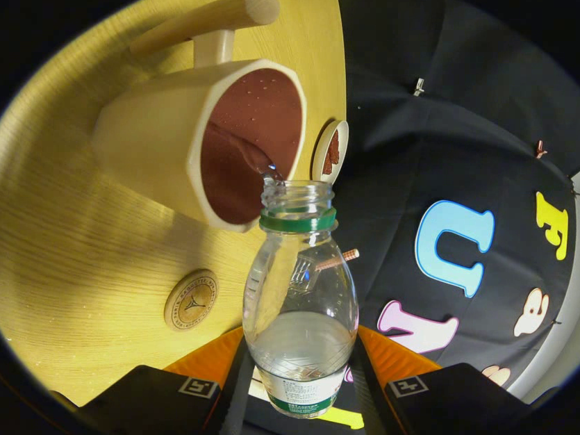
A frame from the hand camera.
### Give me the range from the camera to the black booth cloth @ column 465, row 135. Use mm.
728

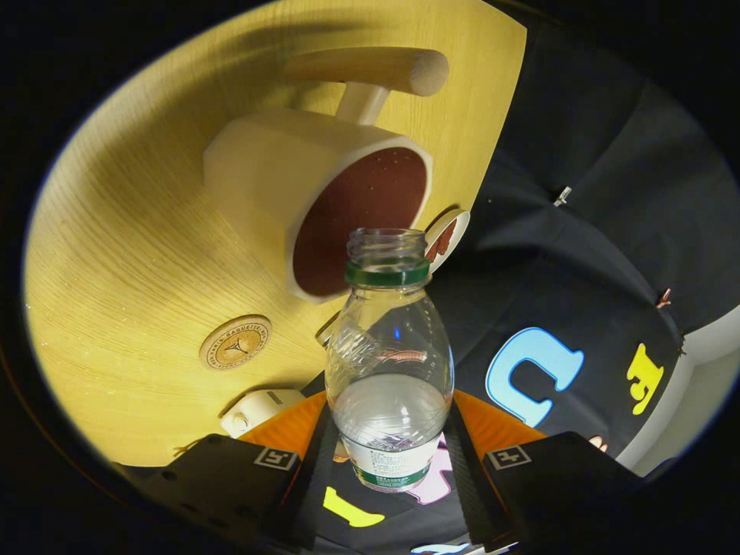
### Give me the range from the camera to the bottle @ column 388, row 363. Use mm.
92

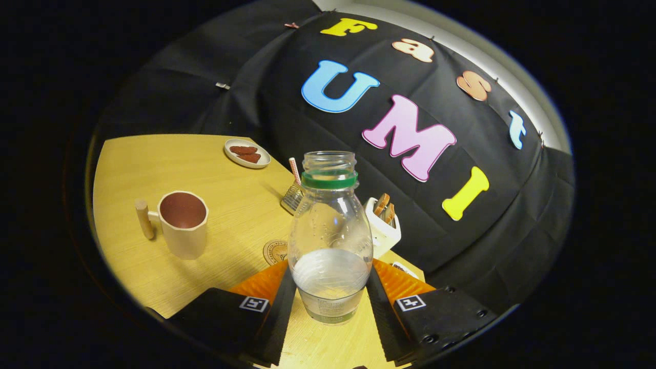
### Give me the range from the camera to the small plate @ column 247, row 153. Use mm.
653

